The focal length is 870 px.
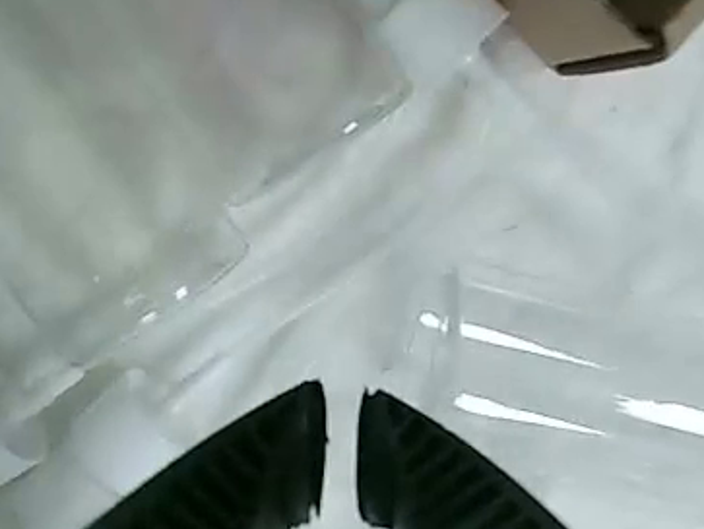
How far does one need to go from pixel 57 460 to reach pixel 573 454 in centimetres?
12.3

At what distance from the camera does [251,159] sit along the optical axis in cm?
19.5

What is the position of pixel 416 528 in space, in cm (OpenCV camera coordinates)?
(0.8, 3.3, 10.6)

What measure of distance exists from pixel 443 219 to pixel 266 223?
0.136 ft

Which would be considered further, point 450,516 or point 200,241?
point 200,241

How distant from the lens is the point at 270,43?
0.192 meters

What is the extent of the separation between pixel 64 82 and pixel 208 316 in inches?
2.27

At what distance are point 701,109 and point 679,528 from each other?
0.345 feet

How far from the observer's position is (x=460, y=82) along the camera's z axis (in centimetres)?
19.6

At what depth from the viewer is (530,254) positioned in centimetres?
21.3

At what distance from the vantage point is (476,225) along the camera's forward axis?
0.683ft

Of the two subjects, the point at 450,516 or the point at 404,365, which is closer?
the point at 450,516

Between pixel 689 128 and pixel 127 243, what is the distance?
0.446 feet

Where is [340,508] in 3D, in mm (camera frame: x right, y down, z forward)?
(-3, 58, 205)

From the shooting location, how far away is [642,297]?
0.219 m

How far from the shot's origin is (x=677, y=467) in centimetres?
22.1

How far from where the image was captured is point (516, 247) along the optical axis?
21.1 centimetres

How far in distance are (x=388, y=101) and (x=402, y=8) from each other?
20 millimetres

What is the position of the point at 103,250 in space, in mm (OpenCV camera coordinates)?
(-54, -3, 193)

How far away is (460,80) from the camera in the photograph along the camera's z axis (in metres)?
0.196

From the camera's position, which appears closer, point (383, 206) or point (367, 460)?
point (367, 460)
